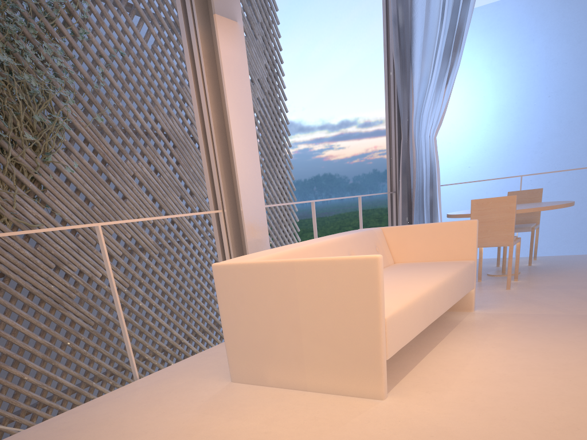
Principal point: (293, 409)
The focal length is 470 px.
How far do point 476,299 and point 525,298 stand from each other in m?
0.20

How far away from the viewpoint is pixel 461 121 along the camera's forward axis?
814 cm

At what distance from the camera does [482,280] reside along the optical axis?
2508 mm

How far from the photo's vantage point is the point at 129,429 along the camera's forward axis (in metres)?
1.18

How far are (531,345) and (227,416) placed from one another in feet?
3.15

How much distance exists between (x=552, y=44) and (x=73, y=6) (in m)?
7.53

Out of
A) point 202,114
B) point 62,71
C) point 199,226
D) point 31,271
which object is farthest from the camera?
point 199,226

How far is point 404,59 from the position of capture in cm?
280

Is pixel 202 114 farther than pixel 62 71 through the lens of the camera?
No

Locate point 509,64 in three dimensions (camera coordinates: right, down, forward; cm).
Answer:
(343, -549, 750)

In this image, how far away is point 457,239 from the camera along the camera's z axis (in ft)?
6.01

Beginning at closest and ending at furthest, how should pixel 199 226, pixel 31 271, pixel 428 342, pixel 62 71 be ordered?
pixel 428 342 < pixel 31 271 < pixel 62 71 < pixel 199 226

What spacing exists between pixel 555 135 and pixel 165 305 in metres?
7.38

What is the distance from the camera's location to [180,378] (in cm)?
152

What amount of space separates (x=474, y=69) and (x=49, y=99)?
25.6 ft

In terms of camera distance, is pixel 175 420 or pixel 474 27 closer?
pixel 175 420

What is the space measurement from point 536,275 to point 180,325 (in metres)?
2.61

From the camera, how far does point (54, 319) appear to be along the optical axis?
284 centimetres

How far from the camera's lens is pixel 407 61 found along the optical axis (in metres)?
2.85

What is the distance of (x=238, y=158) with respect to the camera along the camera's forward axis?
5.61 ft

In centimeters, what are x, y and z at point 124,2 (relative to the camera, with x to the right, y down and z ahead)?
(-114, -275, 318)

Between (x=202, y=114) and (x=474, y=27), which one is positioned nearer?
(x=202, y=114)

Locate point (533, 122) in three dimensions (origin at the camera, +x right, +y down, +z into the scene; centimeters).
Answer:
(389, -465, 763)
